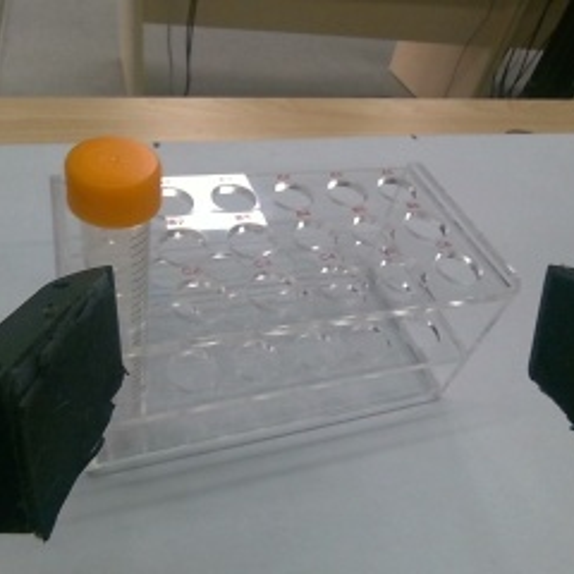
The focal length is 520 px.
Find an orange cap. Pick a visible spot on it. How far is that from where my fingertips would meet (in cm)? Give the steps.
Where the fingertips would meet: pixel (318, 296), depth ≈ 11.2 cm
Orange cap: pixel (113, 166), depth ≈ 11.2 cm
Ahead = object depth − fingertip depth = 11.2 − 11.2 = 0.0 cm
Right of the fingertips ≈ -4.4 cm
Down from the fingertips ≈ -2.8 cm
Total distance = √(ahead² + right² + down²) = √(0.0² + (-4.4)² + (-2.8)²) = 5.2 cm
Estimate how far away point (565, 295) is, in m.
0.09
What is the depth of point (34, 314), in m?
0.08
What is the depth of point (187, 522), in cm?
18.0
